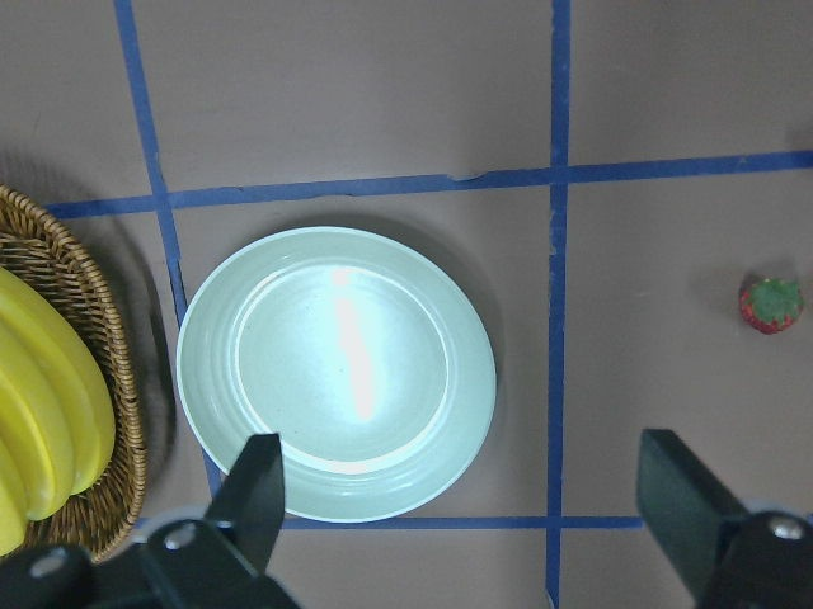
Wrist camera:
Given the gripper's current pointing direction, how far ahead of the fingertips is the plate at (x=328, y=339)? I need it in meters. Approximately 0.213 m.
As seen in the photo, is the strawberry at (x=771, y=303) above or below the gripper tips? In the photo, the strawberry at (x=771, y=303) is above the gripper tips.
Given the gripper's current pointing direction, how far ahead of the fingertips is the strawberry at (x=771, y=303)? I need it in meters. Approximately 0.175 m.
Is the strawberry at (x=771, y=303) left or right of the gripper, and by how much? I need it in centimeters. I'd say 18.0 cm right.
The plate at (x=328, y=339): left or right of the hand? Easy: left.
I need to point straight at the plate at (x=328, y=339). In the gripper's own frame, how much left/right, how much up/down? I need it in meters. The gripper should go 0.072 m left and 0.029 m down.
